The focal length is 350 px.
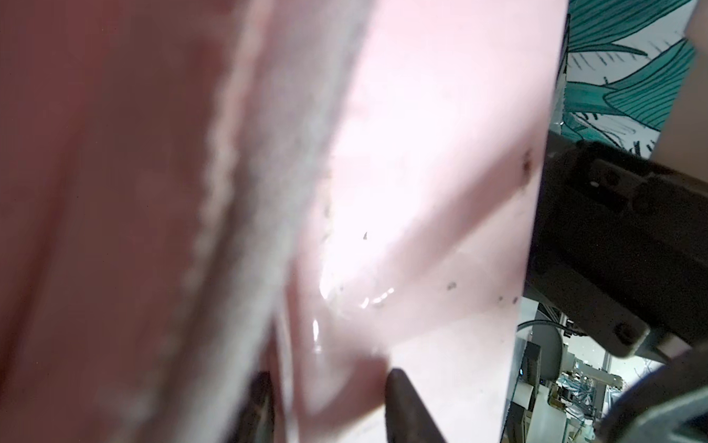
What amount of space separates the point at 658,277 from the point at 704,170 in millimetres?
41

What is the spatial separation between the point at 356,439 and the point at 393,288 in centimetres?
4.1

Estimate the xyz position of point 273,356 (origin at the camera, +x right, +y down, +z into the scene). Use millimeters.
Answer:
(-19, 29, 84)

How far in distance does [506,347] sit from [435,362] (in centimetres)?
3.6

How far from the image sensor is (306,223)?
0.07 meters

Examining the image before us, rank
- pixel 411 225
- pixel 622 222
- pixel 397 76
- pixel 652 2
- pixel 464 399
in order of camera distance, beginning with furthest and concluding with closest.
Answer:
pixel 652 2, pixel 622 222, pixel 464 399, pixel 411 225, pixel 397 76

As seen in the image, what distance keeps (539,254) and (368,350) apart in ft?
0.40

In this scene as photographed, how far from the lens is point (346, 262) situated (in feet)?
0.27

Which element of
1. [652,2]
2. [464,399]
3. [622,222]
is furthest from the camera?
[652,2]

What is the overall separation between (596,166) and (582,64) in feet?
1.42

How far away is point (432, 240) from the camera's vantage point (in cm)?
9.6

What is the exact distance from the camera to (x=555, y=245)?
0.18 meters

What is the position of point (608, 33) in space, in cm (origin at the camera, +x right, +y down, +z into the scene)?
(31.7, -22.2, 45.1)

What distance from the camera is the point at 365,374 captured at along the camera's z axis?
0.316 feet

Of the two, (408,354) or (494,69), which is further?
(408,354)

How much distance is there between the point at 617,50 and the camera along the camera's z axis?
1.517ft

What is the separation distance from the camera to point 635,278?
15.0 cm

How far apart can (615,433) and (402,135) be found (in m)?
0.08

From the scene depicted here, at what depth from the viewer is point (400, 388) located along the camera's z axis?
0.09 m

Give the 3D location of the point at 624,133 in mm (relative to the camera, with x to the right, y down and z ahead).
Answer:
(402, -125, 554)

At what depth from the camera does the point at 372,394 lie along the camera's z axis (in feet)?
0.33

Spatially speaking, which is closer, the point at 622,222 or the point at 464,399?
the point at 464,399

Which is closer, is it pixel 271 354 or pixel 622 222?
pixel 271 354
